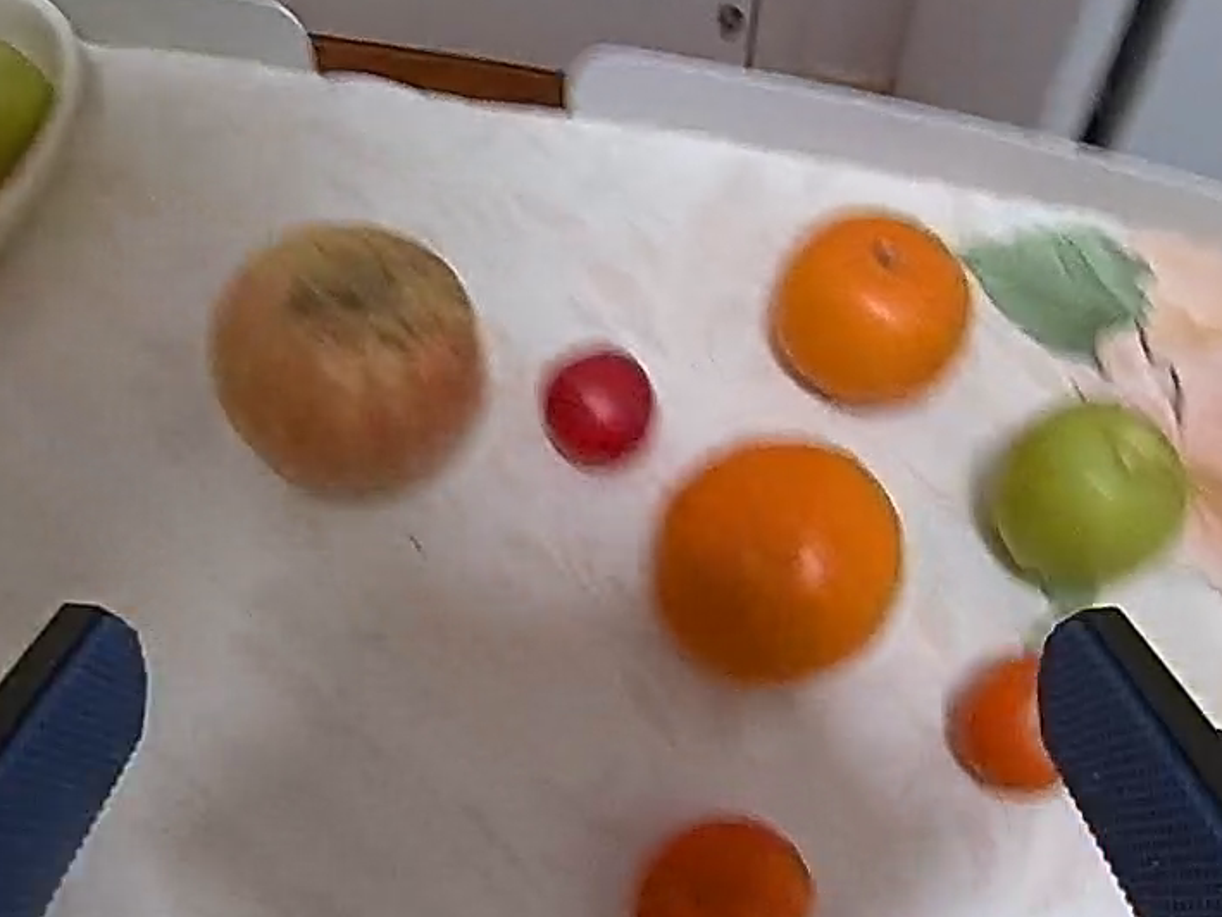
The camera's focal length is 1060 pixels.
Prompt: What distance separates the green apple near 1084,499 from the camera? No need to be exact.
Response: roughly 241 mm

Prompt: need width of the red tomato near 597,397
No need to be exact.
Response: roughly 31 mm

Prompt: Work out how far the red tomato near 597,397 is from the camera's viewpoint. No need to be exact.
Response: roughly 282 mm

